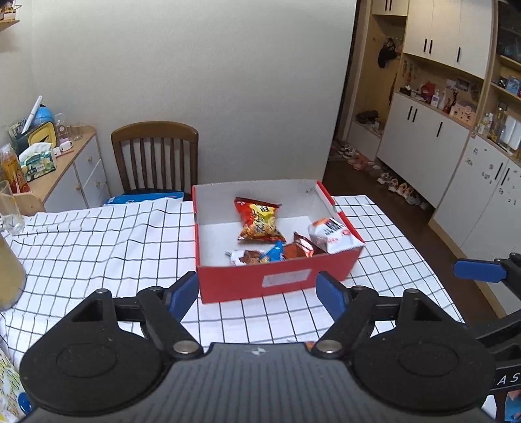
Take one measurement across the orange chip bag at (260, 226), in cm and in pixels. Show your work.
Actual size ≈ 8.2 cm
Opposite edges: (260, 201), (260, 240)
Size in the image = 240 - 201 = 39 px
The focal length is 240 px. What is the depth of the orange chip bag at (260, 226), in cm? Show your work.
Depth = focal length * actual size / size in the image = 240 * 8.2 / 39 = 50.5 cm
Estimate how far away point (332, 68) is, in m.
1.041
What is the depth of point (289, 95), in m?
1.101
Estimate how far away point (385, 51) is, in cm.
214.9
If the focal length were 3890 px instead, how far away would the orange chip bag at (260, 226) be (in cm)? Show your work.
Depth = focal length * actual size / size in the image = 3890 * 8.2 / 39 = 817.9 cm
